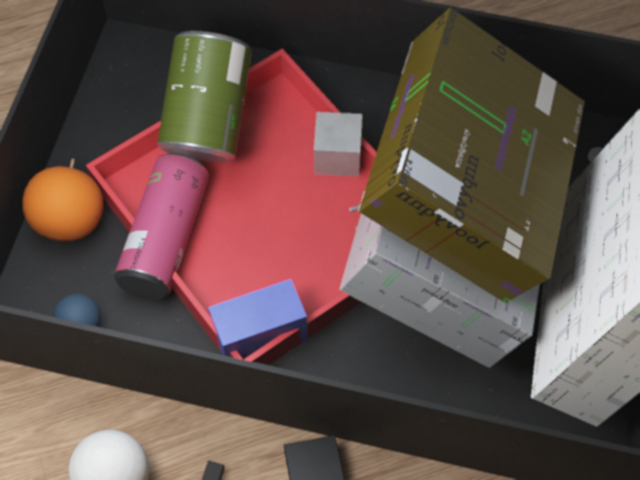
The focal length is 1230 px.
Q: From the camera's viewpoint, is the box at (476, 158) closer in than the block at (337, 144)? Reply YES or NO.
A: YES.
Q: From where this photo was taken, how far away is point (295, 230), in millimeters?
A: Approximately 1172 mm.
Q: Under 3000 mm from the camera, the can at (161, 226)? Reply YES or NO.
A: YES.
